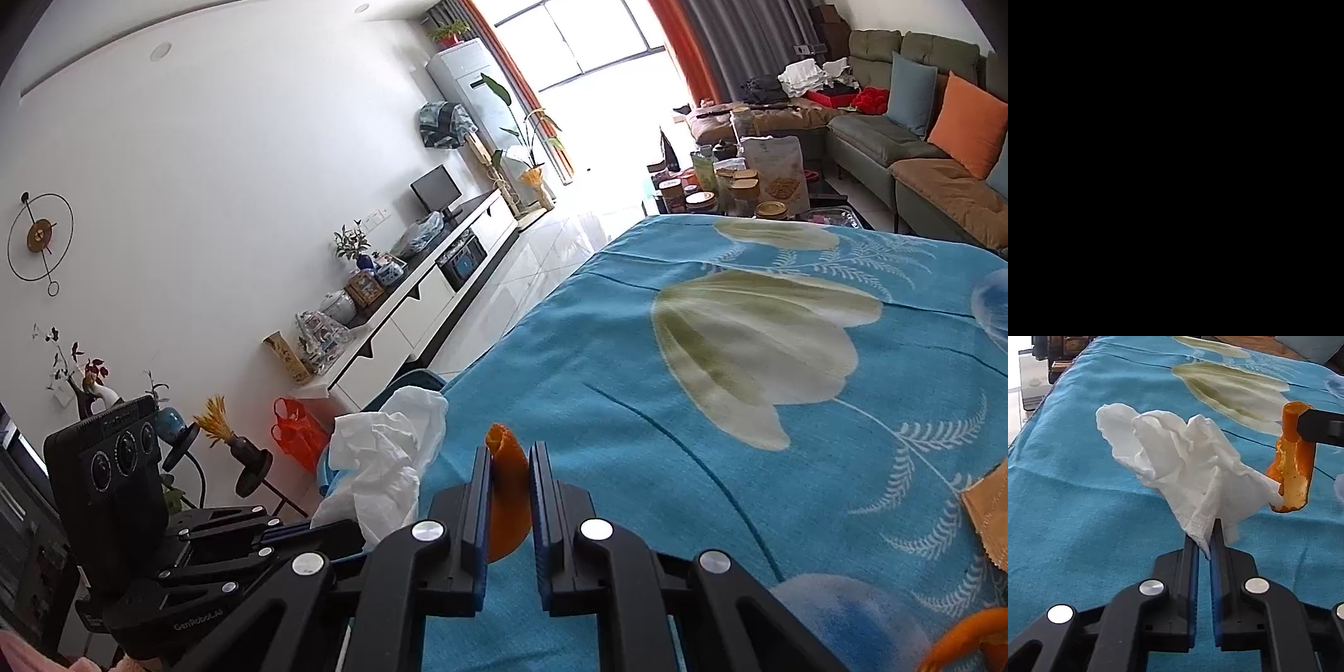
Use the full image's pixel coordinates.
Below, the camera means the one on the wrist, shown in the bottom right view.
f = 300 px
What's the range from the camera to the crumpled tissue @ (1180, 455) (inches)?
5.0 inches
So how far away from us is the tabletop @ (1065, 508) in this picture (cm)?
17.4 centimeters
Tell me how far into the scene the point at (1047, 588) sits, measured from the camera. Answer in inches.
5.5 inches
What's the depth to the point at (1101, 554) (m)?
0.161 meters
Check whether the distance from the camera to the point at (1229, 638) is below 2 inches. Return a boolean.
false
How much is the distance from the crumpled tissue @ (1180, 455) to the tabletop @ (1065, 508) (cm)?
8.8 centimeters
